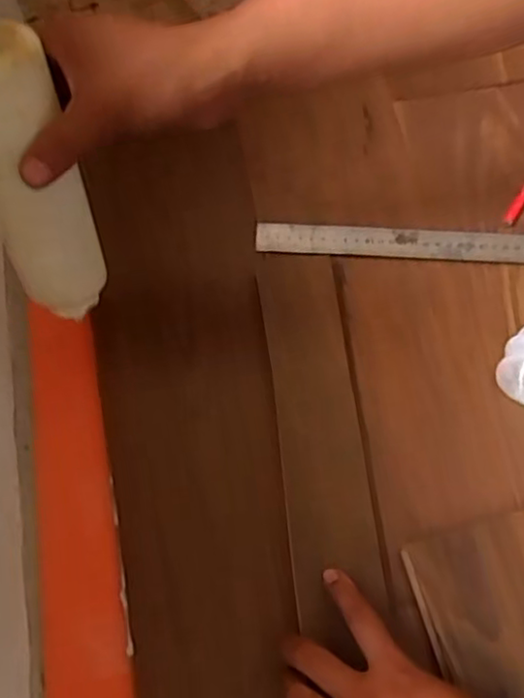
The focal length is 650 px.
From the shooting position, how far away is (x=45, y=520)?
49.6 centimetres

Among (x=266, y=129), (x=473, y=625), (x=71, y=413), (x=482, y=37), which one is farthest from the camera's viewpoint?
(x=266, y=129)

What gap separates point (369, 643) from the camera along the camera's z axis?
395 mm

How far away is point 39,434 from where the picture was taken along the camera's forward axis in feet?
1.74

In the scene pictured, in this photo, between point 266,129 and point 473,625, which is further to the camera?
point 266,129

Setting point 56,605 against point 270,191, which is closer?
point 56,605

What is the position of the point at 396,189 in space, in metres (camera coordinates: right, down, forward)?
(0.125, -0.147, 0.616)

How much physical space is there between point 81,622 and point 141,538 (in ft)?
0.25

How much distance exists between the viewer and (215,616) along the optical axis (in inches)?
18.19

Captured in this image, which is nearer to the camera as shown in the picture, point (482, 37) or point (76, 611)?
point (482, 37)

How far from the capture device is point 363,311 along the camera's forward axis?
0.56 meters

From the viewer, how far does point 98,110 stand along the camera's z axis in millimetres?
385

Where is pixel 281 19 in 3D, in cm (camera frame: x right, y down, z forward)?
(1.1, -17.9, 37.0)

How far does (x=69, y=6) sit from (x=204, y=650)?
56.0cm

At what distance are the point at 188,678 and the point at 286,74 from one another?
410mm

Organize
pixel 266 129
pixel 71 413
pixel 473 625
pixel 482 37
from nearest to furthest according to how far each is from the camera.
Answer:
1. pixel 482 37
2. pixel 473 625
3. pixel 71 413
4. pixel 266 129

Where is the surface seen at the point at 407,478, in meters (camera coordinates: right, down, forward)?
(0.111, 0.099, 0.487)

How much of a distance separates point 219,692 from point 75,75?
42.0 centimetres

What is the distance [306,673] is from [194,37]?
0.39 m

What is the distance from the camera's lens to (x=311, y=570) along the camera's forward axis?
450 millimetres

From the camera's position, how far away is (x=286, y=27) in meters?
0.37

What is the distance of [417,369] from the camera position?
531 mm

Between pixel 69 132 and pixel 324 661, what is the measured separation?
35.9 cm
